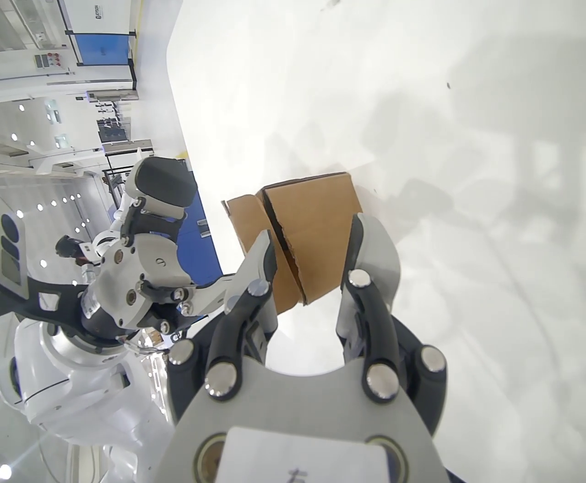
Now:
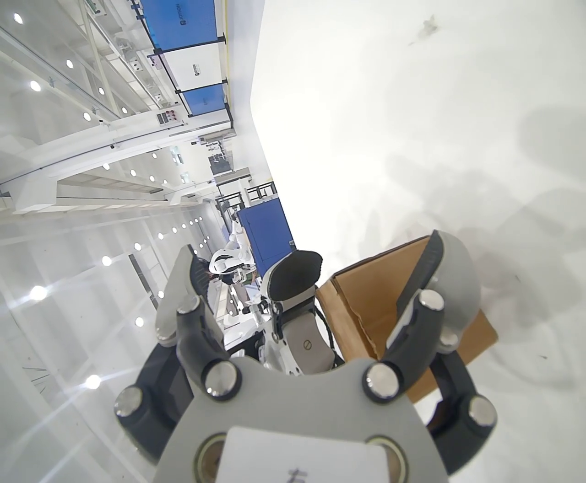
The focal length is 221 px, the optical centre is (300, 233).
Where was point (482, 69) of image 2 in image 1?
[363, 35]
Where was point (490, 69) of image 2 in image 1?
[367, 35]
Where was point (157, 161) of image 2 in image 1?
[24, 116]
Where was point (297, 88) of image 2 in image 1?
[222, 40]
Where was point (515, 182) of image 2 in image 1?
[375, 119]
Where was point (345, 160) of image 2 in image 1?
[262, 113]
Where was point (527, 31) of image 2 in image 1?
[391, 8]
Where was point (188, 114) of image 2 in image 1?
[78, 62]
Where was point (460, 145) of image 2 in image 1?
[346, 94]
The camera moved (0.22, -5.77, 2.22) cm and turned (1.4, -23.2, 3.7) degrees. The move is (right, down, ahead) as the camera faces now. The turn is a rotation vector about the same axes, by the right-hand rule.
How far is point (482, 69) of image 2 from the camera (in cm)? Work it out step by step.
Same point in image 1: (363, 35)
Lens distortion: too large to triangulate
Depth by eye ~ 9.6 cm
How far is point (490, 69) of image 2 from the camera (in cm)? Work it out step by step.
Same point in image 1: (367, 35)
Lens distortion: too large to triangulate
Depth by eye ~ 9.3 cm
